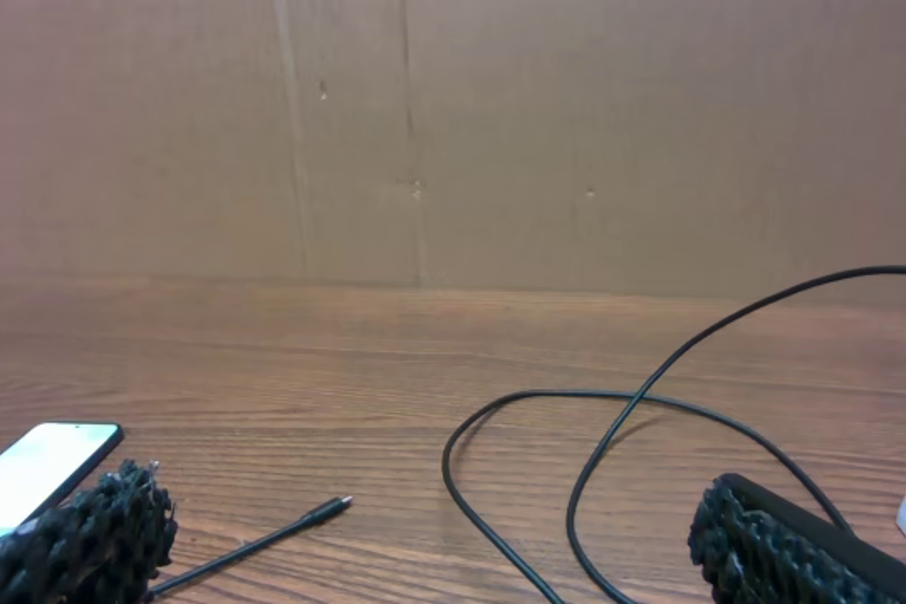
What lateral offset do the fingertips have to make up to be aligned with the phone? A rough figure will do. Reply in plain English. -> The off-center distance of the phone from the gripper centerline is 29 centimeters to the left.
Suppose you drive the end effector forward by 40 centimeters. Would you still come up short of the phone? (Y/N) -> N
